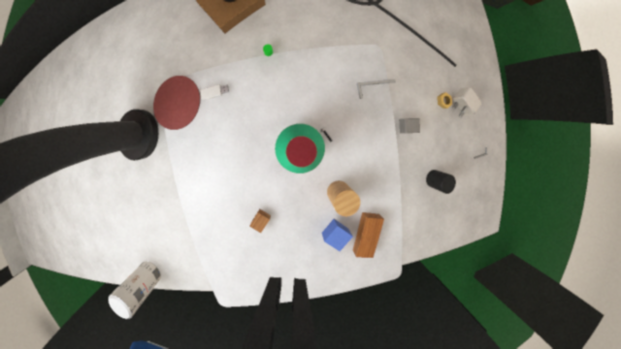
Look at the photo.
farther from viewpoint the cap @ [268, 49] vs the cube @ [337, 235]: the cube
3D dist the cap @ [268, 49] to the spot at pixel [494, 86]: 47.0 centimeters
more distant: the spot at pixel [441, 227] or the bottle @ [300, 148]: the spot at pixel [441, 227]
